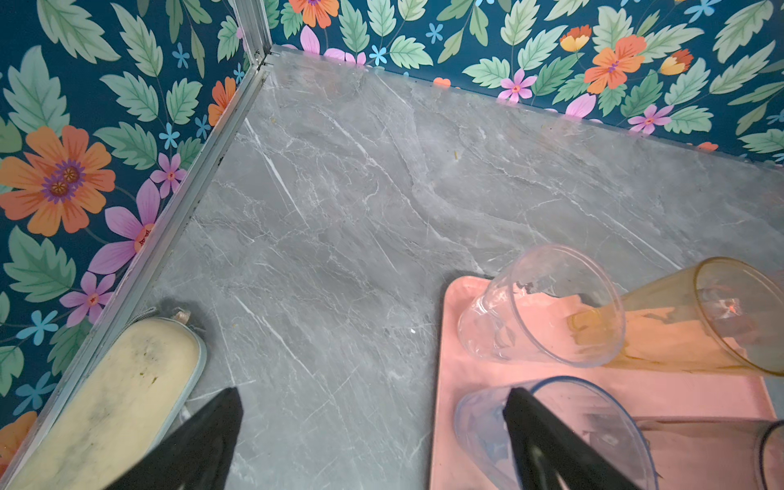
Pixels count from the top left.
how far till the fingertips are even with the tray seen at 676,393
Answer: ~14.7 cm.
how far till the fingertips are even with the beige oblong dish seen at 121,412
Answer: ~7.9 cm.
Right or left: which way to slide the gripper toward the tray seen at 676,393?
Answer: Right.
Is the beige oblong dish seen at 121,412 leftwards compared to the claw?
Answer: Yep.
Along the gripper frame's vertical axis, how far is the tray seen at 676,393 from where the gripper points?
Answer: 19.5 cm down.
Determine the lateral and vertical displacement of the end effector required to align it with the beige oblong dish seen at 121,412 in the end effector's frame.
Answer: 20.8 cm to the left and 12.4 cm down.
